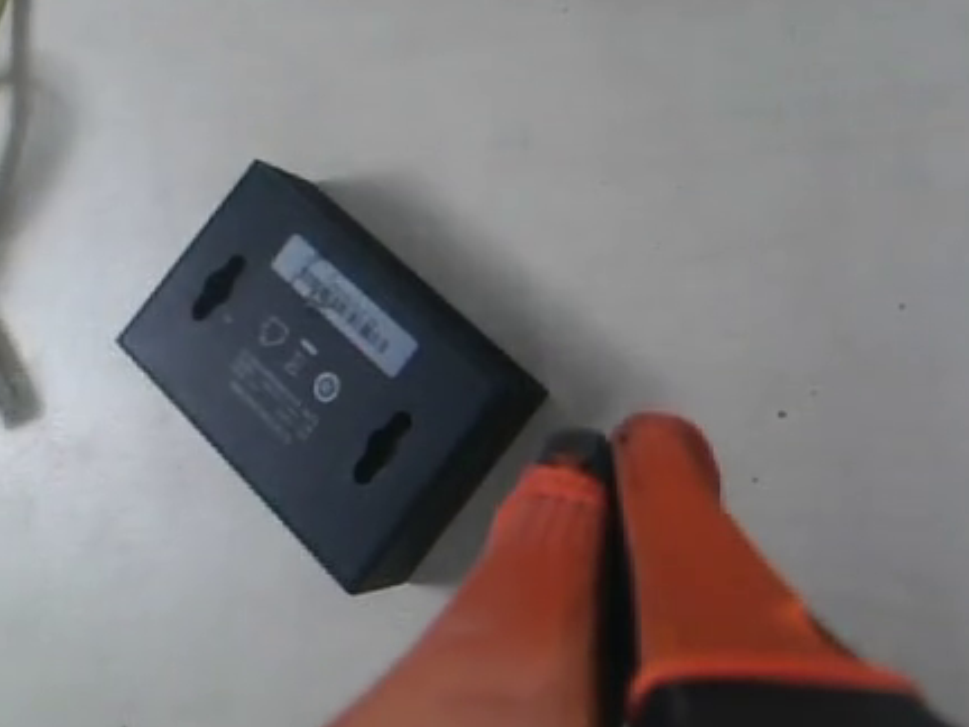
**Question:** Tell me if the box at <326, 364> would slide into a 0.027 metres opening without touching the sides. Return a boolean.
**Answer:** false

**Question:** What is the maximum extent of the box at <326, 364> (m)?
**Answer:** 0.086 metres

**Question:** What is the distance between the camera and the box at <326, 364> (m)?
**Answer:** 0.236 metres

